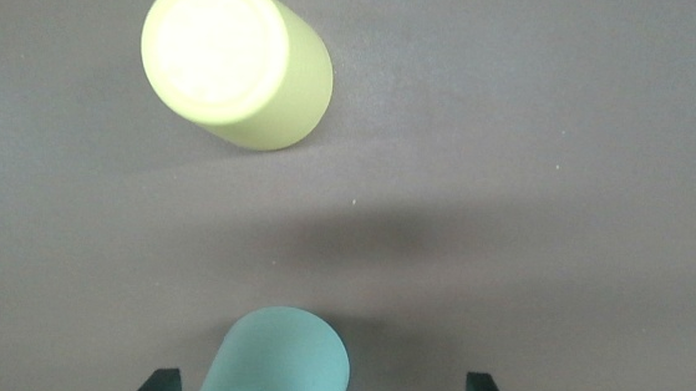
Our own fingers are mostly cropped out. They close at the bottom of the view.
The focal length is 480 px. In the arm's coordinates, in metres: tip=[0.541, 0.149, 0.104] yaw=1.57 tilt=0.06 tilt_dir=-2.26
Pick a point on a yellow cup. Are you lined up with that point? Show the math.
Yellow cup: at (234, 62)
Spot straight below the gripper: (348, 298)
Gap right in the image ~ -0.036 m
Gap up in the image ~ 0.113 m
Image right, in the arm's axes = (cos(yaw), sin(yaw)) = (cos(1.57), sin(1.57)) = (0.001, 1.000)
Image up, in the arm's axes = (-sin(yaw), cos(yaw)) = (-1.000, 0.001)
Move = gap right * image right + gap up * image up = -0.036 * (0.001, 1.000) + 0.113 * (-1.000, 0.001) = (-0.113, -0.036) m
New position = tip + move = (0.541, 0.149) + (-0.113, -0.036) = (0.428, 0.113) m
Distance to move = sqrt((-0.113)**2 + (-0.036)**2) = 0.119 m
Lined up (within 0.02 m)? 0.119 >= 0.02, so no
